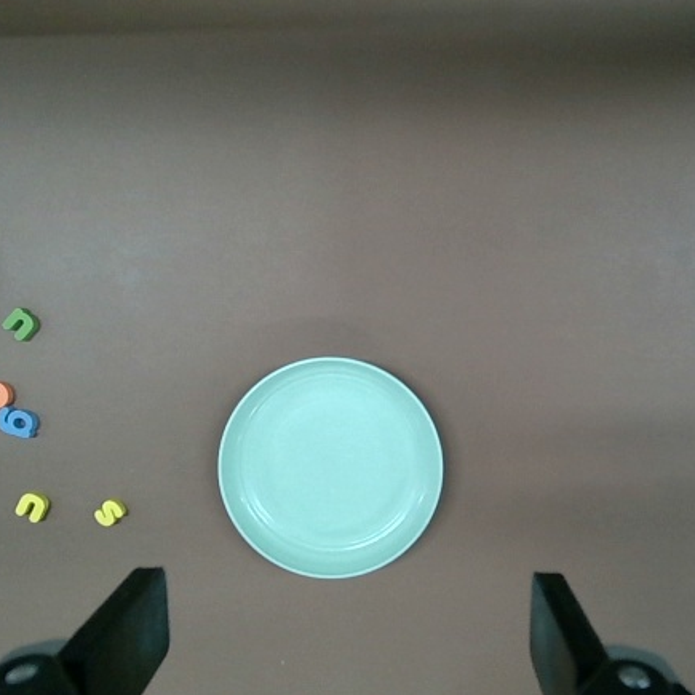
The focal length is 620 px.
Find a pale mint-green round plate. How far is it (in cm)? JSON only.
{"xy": [329, 457], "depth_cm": 56.6}
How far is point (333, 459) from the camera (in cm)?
56.6
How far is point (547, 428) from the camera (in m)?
0.570
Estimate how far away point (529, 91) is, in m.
0.552
